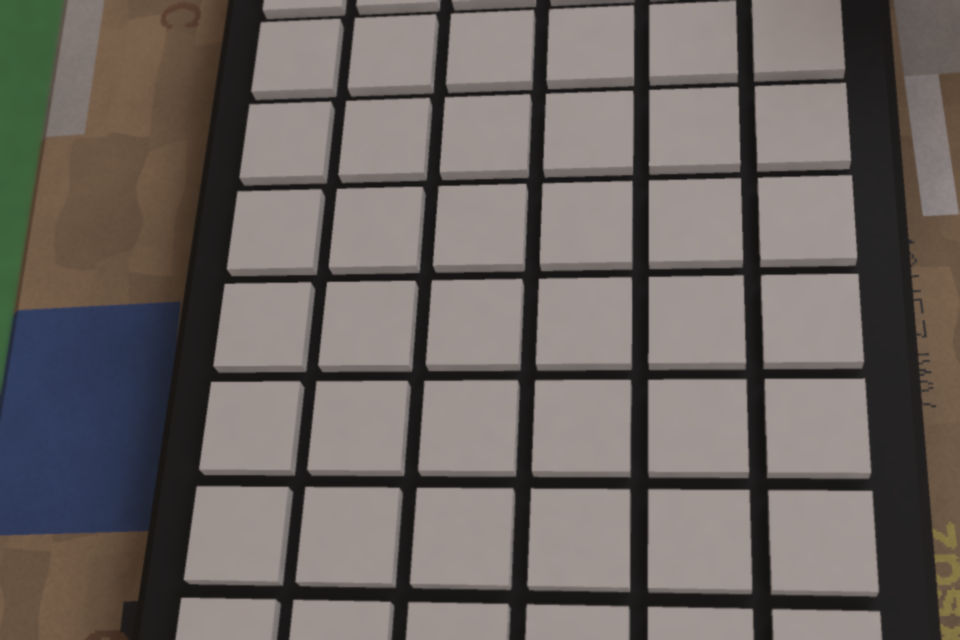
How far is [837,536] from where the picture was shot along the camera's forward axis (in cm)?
21.8

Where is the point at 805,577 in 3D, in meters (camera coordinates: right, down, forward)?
(0.050, 0.040, 0.216)

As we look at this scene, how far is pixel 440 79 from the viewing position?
267mm

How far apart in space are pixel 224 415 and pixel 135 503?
0.03m

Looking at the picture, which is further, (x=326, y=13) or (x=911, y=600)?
(x=326, y=13)

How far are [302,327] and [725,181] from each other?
0.08 metres

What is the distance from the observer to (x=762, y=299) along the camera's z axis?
0.774 ft

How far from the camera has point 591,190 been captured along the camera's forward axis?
0.25m

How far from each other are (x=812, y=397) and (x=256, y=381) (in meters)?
0.10

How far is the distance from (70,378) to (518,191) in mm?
94

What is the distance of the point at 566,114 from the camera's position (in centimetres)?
25.6

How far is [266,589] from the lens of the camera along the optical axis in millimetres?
231

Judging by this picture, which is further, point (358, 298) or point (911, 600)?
point (358, 298)

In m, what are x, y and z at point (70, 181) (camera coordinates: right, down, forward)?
(-0.084, -0.028, 0.287)

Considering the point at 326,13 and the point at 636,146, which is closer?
the point at 636,146

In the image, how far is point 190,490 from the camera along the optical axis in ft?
0.79

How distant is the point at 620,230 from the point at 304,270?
0.06 m

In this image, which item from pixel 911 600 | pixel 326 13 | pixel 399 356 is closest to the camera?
pixel 911 600

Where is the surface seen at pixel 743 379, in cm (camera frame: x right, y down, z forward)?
(4.3, 1.0, 23.0)

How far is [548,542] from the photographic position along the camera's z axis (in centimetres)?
22.4

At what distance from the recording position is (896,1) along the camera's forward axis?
276 mm

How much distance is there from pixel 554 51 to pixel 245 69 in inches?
2.42

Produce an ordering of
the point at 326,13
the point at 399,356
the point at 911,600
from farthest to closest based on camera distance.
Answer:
the point at 326,13 > the point at 399,356 > the point at 911,600
